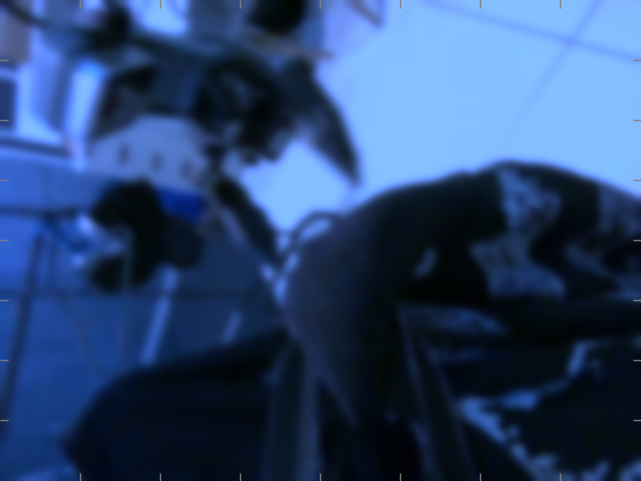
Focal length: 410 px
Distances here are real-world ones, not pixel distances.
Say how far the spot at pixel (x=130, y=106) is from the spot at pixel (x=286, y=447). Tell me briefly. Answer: I get 19.5 cm.
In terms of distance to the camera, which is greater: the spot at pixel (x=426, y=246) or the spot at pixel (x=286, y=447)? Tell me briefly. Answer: Probably the spot at pixel (x=426, y=246).
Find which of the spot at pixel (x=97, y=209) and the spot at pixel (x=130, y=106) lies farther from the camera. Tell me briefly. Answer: the spot at pixel (x=97, y=209)
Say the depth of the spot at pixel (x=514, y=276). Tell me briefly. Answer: It's roughly 12.1 cm from the lens.
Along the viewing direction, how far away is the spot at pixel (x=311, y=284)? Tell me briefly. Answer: About 7.4 cm.
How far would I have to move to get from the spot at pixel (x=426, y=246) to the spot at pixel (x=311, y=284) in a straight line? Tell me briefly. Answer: 2.9 cm
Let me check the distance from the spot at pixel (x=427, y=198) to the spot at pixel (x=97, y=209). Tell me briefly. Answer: ~97.1 cm
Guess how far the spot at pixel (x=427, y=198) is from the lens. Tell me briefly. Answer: I'd estimate 9.1 cm.
